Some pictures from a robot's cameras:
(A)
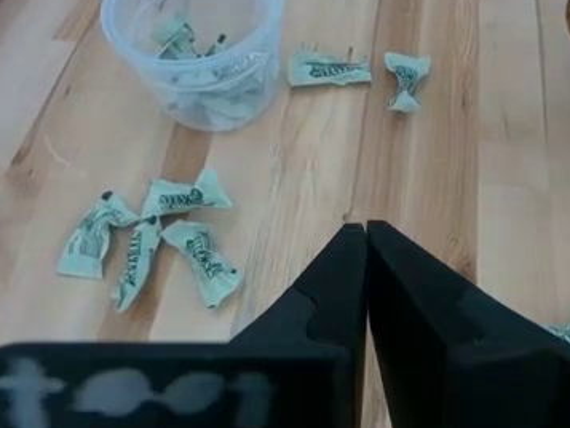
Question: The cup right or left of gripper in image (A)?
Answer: left

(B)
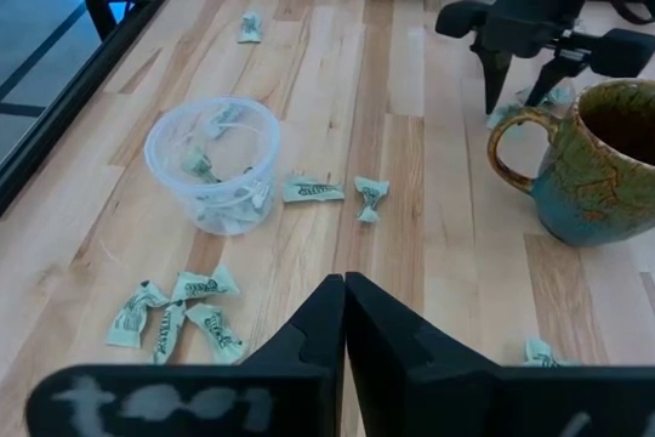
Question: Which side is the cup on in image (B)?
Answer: left

